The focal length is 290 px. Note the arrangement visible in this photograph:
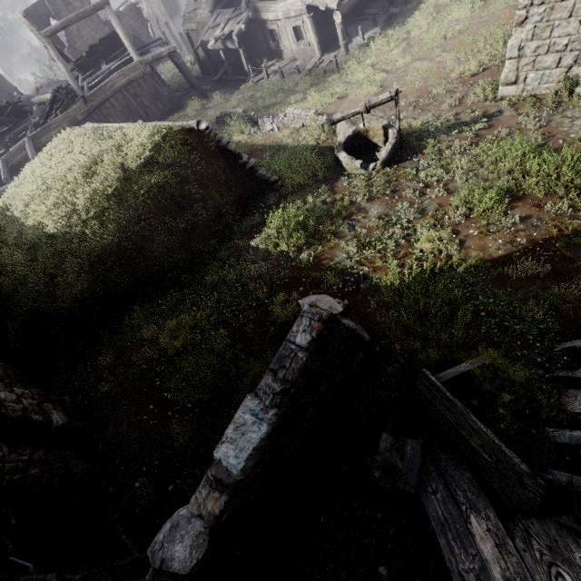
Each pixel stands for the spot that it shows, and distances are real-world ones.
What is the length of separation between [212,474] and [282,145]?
41.7ft

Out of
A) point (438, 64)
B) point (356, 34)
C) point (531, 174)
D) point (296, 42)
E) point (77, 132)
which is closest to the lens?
point (531, 174)

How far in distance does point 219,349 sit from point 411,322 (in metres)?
3.94

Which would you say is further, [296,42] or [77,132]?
[296,42]

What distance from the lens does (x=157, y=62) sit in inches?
1646

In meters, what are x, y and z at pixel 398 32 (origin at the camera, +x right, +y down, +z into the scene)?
(6.52, -15.52, 17.45)

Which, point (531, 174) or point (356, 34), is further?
point (356, 34)

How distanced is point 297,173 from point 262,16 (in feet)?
58.8

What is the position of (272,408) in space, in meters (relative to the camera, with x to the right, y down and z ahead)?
(-0.20, 1.32, 3.26)

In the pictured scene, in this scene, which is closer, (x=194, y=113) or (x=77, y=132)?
(x=77, y=132)

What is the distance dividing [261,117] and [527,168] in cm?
1326

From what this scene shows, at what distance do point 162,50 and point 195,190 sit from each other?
721 inches

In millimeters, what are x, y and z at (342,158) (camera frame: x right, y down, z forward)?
(1724, -4362, 9594)

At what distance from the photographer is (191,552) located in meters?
2.76

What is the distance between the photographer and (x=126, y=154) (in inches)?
319

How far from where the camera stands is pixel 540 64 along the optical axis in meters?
8.85

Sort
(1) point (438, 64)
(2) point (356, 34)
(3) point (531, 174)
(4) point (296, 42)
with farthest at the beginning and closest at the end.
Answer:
1. (4) point (296, 42)
2. (2) point (356, 34)
3. (1) point (438, 64)
4. (3) point (531, 174)

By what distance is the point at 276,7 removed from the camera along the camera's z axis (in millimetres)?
18578

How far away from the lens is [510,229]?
248 inches

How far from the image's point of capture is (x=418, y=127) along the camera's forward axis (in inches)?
419

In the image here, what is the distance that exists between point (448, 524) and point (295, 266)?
5.64m

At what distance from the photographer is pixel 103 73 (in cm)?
2223

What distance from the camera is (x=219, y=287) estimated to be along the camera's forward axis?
7.65 metres
